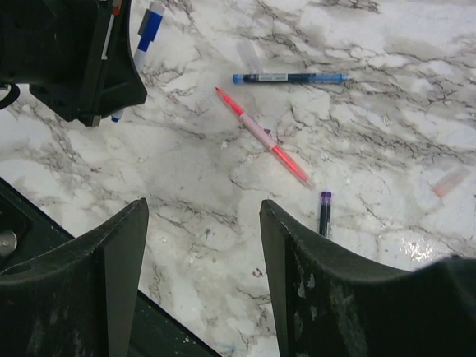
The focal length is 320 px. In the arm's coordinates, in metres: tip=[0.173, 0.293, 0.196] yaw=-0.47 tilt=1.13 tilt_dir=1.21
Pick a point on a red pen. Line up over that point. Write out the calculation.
Red pen: at (244, 118)
Spot straight below the gripper: (253, 228)
Gap right in the picture ≈ -0.002 m
Gap up in the picture ≈ 0.110 m
Picture right, in the arm's axes = (cos(yaw), sin(yaw)) = (cos(-0.47), sin(-0.47)) = (0.892, -0.453)
Picture up, in the arm's axes = (-sin(yaw), cos(yaw)) = (0.453, 0.892)
Move = gap right · picture right + gap up · picture up = -0.002 · (0.892, -0.453) + 0.110 · (0.453, 0.892) = (0.048, 0.099) m
Target = tip + move = (0.173, 0.293) + (0.048, 0.099) = (0.221, 0.392) m
Length of the move = √(0.048² + 0.099²) = 0.110 m
Already lined up (within 0.02 m)? 0.110 ≥ 0.02, so no
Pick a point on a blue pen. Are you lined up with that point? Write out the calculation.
Blue pen: at (261, 77)
Spot straight below the gripper: (253, 228)
Gap right in the picture ≈ 0.017 m
Gap up in the picture ≈ 0.154 m
Picture right, in the arm's axes = (cos(yaw), sin(yaw)) = (cos(-0.47), sin(-0.47)) = (0.892, -0.453)
Picture up, in the arm's axes = (-sin(yaw), cos(yaw)) = (0.453, 0.892)
Move = gap right · picture right + gap up · picture up = 0.017 · (0.892, -0.453) + 0.154 · (0.453, 0.892) = (0.085, 0.130) m
Target = tip + move = (0.173, 0.293) + (0.085, 0.130) = (0.258, 0.423) m
Length of the move = √(0.085² + 0.130²) = 0.155 m
Lined up (within 0.02 m)? 0.155 ≥ 0.02, so no
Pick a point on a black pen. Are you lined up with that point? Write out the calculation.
Black pen: at (325, 196)
Spot straight below the gripper: (253, 228)
Gap right in the picture ≈ 0.070 m
Gap up in the picture ≈ 0.028 m
Picture right, in the arm's axes = (cos(yaw), sin(yaw)) = (cos(-0.47), sin(-0.47)) = (0.892, -0.453)
Picture up, in the arm's axes = (-sin(yaw), cos(yaw)) = (0.453, 0.892)
Move = gap right · picture right + gap up · picture up = 0.070 · (0.892, -0.453) + 0.028 · (0.453, 0.892) = (0.075, -0.007) m
Target = tip + move = (0.173, 0.293) + (0.075, -0.007) = (0.248, 0.286) m
Length of the move = √(0.075² + (-0.007)²) = 0.075 m
Lined up (within 0.02 m)? 0.075 ≥ 0.02, so no
